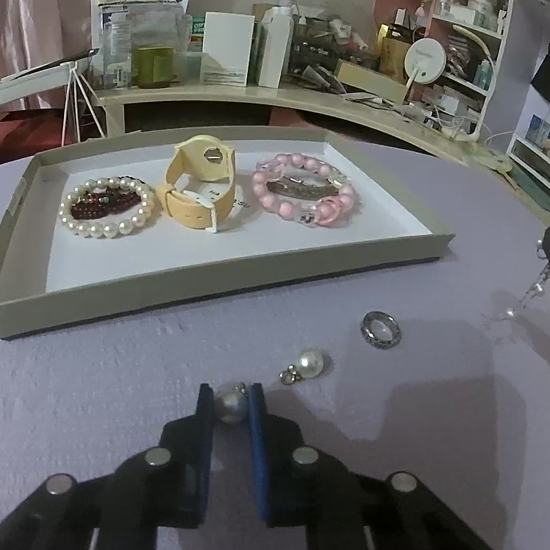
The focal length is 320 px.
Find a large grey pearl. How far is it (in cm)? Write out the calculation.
Position in the image: (230, 403)
Opposite edges: (225, 389), (236, 423)
Size in the image = √((236 − 225)² + (423 − 389)²) = 36 px
Real size ≈ 1.4 cm
Distance from the camera = focal length × real size ÷ size in the image = 320 × 1.4 ÷ 36 = 12.4 cm
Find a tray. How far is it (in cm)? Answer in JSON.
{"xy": [47, 278], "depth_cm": 16.7}
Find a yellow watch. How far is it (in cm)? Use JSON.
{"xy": [204, 156], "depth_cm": 22.3}
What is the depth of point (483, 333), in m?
0.170
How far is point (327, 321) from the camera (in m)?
0.165
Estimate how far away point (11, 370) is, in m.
0.129
